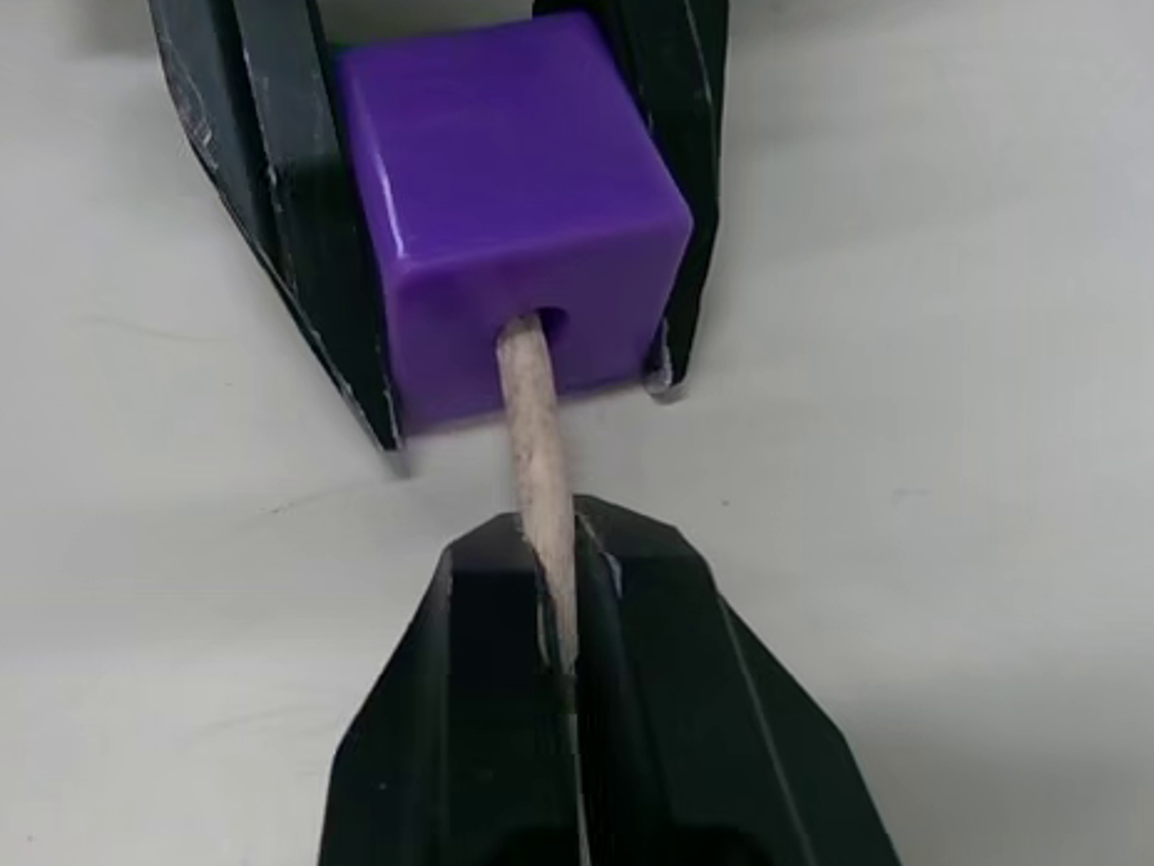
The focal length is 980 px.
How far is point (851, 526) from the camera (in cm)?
10.7
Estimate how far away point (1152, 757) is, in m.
0.096
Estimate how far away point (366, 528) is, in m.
0.109
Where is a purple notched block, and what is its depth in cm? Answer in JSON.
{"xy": [518, 190], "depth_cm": 9.7}
